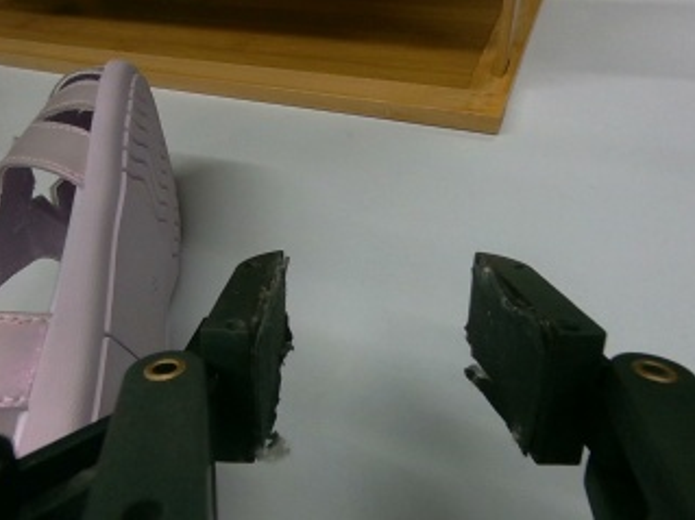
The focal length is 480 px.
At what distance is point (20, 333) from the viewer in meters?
0.102

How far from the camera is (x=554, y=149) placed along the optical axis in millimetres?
210

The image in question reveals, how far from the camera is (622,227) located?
177mm

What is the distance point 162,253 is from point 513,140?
0.519 ft

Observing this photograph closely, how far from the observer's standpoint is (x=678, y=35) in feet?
0.847

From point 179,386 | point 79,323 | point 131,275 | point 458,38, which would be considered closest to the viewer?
point 179,386

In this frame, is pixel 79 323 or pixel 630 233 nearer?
pixel 79 323

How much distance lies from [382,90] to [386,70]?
2.7 cm

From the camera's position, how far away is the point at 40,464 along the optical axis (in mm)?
60

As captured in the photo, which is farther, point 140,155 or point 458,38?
point 458,38

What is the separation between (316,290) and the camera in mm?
173

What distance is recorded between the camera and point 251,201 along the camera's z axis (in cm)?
20.7

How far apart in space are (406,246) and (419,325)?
35mm

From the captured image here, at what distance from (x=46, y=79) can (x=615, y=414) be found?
0.365m

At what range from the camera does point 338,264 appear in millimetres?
180

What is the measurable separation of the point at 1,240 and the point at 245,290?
11.3 centimetres

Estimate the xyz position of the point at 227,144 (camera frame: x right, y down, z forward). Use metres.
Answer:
(-0.060, -0.058, 0.236)

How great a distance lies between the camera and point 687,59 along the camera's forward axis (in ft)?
0.799

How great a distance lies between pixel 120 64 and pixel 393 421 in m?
0.145

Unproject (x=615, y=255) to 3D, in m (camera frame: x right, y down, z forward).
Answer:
(0.095, -0.002, 0.170)

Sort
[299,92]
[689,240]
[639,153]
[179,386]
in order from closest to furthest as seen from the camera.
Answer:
[179,386] < [689,240] < [639,153] < [299,92]

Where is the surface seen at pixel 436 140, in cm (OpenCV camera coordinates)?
(4.2, -5.6, 22.2)

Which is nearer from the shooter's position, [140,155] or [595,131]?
[140,155]
